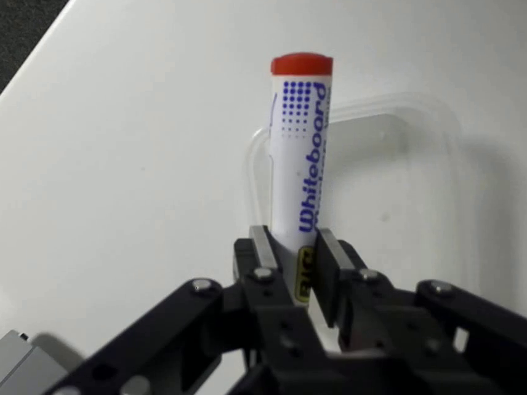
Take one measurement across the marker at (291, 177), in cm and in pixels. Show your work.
True size ≈ 1.7 cm
Opposite edges: (272, 176), (323, 180)
Size in pixels = √((323 − 272)² + (180 − 176)²) = 51 px
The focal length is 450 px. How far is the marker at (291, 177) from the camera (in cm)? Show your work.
Distance = focal length × true size / size in pixels = 450 × 1.7 / 51 = 15.0 cm
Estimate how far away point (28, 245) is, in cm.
34.5
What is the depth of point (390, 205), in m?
0.293
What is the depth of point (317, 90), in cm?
14.4
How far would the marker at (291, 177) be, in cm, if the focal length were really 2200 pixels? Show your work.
Distance = focal length × true size / size in pixels = 2200 × 1.7 / 51 = 73.3 cm
